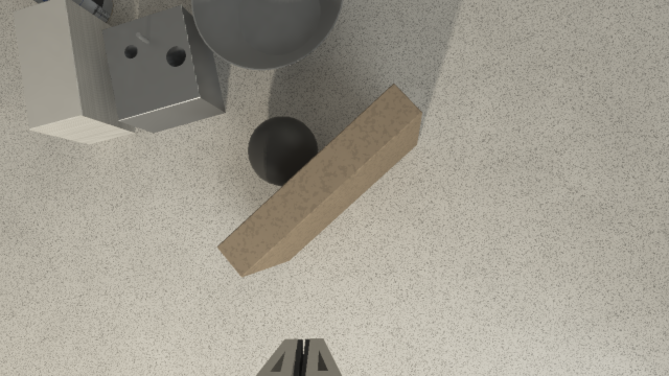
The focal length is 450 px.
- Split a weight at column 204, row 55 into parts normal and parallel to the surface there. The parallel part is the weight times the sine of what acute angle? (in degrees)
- About 90°.
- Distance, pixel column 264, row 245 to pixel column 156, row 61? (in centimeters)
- About 22.8 cm.
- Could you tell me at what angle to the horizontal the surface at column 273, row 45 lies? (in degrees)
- About 0°.
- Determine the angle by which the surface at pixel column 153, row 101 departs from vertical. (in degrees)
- About 90°.
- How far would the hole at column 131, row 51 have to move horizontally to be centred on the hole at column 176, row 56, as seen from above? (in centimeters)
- About 4.7 cm.
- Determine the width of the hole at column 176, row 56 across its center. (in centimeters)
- About 2.0 cm.
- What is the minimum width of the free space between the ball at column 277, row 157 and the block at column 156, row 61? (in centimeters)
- About 5.4 cm.
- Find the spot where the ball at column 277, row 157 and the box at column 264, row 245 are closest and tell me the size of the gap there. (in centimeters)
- About 1.6 cm.
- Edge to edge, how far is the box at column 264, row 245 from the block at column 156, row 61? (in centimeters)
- About 13.3 cm.
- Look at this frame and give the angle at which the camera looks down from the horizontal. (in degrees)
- About 80°.
